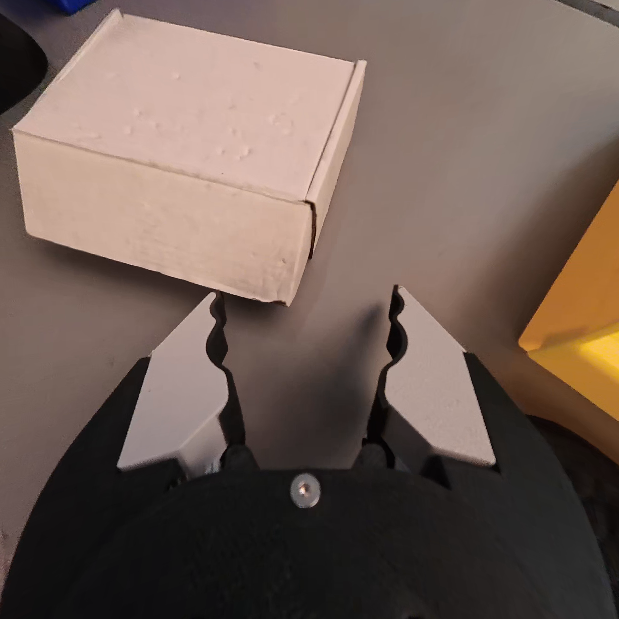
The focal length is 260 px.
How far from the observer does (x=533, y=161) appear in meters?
0.196

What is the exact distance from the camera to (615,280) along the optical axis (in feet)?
0.357

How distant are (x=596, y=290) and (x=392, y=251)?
9.7cm

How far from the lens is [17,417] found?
140 mm

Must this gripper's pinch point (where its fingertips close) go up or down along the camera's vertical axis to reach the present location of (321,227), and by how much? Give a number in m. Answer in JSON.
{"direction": "up", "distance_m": 0.043}

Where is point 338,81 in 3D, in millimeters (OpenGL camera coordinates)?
(16, 126, -144)

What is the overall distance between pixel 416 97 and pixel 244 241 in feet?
0.675

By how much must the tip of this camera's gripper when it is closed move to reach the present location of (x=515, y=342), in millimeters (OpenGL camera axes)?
(125, -33, -3)

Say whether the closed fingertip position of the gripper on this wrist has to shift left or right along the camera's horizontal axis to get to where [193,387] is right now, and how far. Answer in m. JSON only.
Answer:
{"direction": "left", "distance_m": 0.032}

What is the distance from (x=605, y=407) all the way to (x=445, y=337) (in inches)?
3.70

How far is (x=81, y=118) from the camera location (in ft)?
0.414

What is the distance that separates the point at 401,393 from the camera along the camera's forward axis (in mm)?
74

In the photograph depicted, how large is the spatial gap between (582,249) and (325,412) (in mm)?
185

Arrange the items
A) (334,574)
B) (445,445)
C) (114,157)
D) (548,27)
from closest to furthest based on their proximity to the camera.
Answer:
(334,574)
(445,445)
(114,157)
(548,27)

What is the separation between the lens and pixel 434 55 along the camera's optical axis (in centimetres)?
22.9

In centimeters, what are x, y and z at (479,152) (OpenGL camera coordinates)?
(13.0, 11.9, -19.8)

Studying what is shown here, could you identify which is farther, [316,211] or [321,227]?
[321,227]

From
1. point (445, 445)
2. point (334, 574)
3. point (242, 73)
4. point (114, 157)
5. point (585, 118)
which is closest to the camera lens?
point (334, 574)

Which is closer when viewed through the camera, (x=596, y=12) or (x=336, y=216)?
(x=336, y=216)

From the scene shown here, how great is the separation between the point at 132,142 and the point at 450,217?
7.54 inches

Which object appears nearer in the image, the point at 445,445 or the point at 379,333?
the point at 445,445

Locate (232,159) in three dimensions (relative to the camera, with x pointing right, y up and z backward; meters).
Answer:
(-0.036, 0.071, -0.122)

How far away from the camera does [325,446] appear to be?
0.139 m

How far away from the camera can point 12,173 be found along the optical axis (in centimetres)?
18.7

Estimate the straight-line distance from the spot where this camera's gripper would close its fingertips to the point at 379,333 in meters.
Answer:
0.052

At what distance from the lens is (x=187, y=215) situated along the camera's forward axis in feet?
0.405

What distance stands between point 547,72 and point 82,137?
35.1cm
